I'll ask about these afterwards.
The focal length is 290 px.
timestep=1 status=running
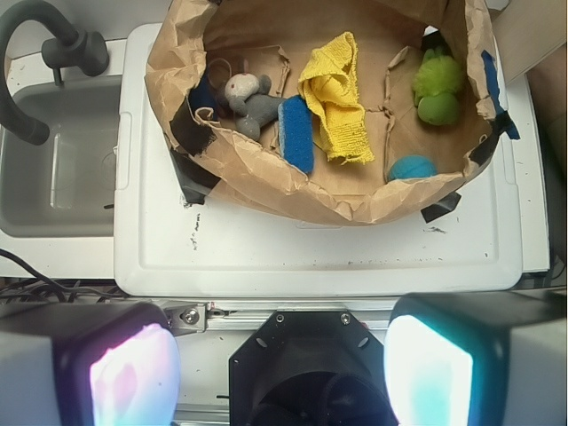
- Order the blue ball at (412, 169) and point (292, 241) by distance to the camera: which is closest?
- The blue ball at (412, 169)
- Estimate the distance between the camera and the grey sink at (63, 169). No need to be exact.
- 394 millimetres
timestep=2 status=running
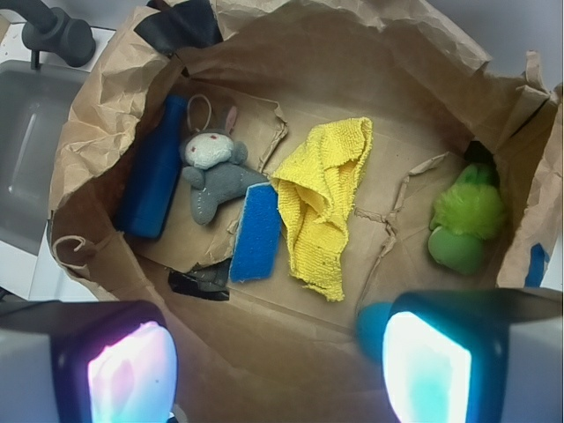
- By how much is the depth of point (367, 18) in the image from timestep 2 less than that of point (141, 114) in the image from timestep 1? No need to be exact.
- 152 millimetres
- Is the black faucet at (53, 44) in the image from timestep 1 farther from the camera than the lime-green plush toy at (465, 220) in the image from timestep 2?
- Yes
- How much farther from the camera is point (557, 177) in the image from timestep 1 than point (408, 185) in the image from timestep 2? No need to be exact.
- 75 millimetres
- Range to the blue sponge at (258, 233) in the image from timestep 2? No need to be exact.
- 198 millimetres
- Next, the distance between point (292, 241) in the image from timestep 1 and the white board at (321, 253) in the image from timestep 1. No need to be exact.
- 30 millimetres
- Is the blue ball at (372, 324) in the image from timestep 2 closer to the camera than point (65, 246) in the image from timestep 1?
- Yes
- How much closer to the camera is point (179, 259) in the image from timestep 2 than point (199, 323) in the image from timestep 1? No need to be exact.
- 50 millimetres
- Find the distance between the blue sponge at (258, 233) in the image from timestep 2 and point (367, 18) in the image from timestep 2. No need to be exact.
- 145 millimetres
